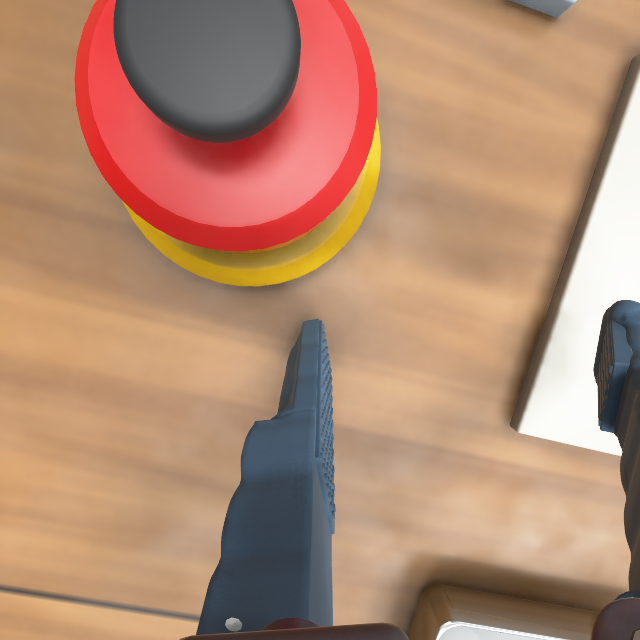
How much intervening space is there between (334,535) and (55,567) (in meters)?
0.15

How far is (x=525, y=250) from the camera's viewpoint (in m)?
0.21

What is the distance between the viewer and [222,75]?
3.38 inches

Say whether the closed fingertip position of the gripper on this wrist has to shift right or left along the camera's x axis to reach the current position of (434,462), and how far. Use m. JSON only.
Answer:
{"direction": "right", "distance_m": 0.060}

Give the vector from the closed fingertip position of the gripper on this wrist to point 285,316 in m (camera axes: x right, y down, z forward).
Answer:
(-0.022, -0.016, 0.004)

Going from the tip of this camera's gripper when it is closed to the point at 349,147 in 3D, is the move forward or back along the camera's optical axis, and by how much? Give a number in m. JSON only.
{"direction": "back", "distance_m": 0.083}

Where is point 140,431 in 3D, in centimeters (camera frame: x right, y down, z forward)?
(-9.3, 5.8, 20.9)

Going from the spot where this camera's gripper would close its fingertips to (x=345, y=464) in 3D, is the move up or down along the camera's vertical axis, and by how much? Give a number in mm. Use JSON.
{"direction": "down", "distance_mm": 65}

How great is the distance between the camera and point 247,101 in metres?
0.09

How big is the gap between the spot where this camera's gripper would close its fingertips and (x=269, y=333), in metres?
0.03

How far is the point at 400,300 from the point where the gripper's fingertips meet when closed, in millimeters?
46

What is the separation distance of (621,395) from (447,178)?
12.3 cm

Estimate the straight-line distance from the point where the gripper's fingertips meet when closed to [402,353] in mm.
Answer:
42

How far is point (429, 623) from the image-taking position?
218 millimetres

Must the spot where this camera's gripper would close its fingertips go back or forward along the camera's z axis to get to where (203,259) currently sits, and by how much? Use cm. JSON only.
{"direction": "back", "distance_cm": 2.9}

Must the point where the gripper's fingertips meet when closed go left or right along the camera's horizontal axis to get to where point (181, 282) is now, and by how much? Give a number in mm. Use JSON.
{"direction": "left", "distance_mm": 73}

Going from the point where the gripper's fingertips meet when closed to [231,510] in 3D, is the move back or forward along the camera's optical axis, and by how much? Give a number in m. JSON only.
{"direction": "back", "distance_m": 0.102}

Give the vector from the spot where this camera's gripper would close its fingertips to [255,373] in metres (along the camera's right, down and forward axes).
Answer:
(-0.038, 0.013, 0.007)

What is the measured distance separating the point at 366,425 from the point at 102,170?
0.17 metres

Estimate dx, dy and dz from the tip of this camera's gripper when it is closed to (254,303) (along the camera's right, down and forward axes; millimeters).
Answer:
(-38, -23, 1)
